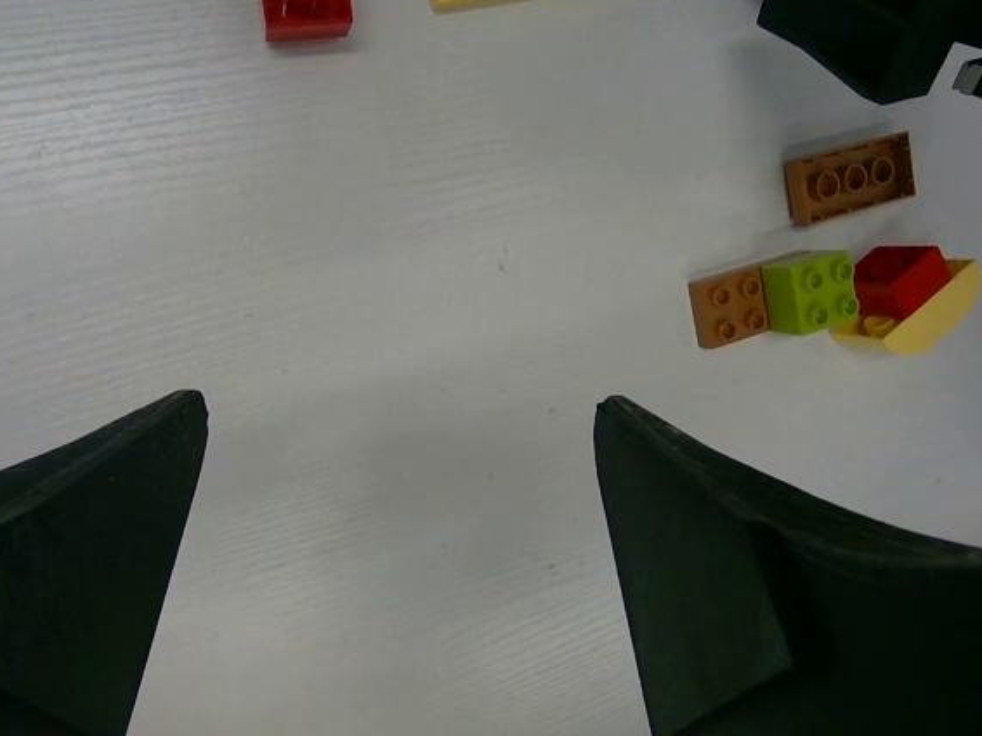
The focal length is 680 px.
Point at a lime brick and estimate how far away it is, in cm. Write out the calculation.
Pixel: (811, 285)
Edge pixels: (768, 299), (851, 285)
Size in the image = sqrt((851 - 768)^2 + (299 - 285)^2) = 84 px
Actual size: about 3.5 cm
Depth = focal length * actual size / size in the image = 680 * 3.5 / 84 = 28.3 cm
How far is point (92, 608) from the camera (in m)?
0.10
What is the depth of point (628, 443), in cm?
12.3
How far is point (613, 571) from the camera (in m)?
0.32
